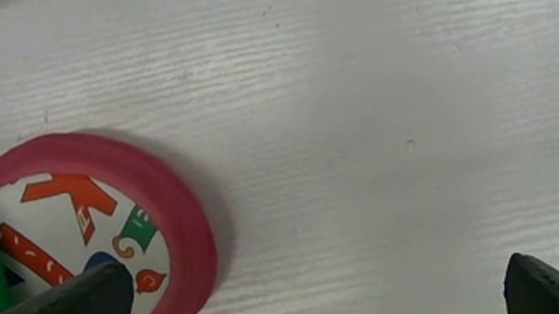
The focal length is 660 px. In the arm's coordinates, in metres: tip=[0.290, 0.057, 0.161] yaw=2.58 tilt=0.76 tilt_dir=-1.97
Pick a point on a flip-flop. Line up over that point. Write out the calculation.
Flip-flop: pixel (73, 202)
Spot straight below the gripper: (374, 192)
Offset right in the picture ≈ -0.120 m
Offset up in the picture ≈ 0.000 m
Picture right, in the arm's axes = (cos(yaw), sin(yaw)) = (cos(2.58), sin(2.58)) = (-0.846, 0.533)
Picture up, in the arm's axes = (-sin(yaw), cos(yaw)) = (-0.533, -0.846)
Move = offset right * picture right + offset up * picture up = -0.120 * (-0.846, 0.533) + 0.000 * (-0.533, -0.846) = (0.102, -0.064) m
Goal = tip + move = (0.290, 0.057) + (0.102, -0.064) = (0.392, -0.007) m
Distance to move = sqrt(0.102^2 + (-0.064)^2) = 0.120 m
Lined up to begin with (within 0.02 m)? 0.120 >= 0.02, so no
